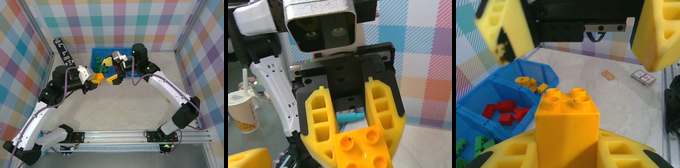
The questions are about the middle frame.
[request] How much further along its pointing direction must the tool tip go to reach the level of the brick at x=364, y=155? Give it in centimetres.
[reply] 1.7 centimeters
